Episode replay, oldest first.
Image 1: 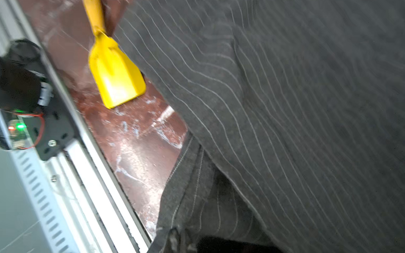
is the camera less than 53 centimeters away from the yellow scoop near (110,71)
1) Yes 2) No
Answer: 1
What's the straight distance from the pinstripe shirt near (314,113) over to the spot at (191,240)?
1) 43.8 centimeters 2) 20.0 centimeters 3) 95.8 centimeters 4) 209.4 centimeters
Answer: 2
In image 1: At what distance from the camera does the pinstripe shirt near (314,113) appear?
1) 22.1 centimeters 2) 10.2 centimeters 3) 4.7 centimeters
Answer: 1
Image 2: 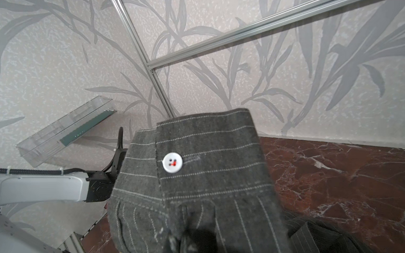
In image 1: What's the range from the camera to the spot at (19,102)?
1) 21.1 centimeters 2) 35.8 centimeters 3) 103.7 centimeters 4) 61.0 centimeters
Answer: 1
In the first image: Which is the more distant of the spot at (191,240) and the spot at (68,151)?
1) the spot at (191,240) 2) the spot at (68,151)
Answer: 2
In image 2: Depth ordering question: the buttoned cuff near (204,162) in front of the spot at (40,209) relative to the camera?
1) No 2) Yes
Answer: 2
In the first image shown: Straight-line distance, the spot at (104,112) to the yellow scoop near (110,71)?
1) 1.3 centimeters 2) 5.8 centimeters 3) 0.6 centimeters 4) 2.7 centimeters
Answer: 2
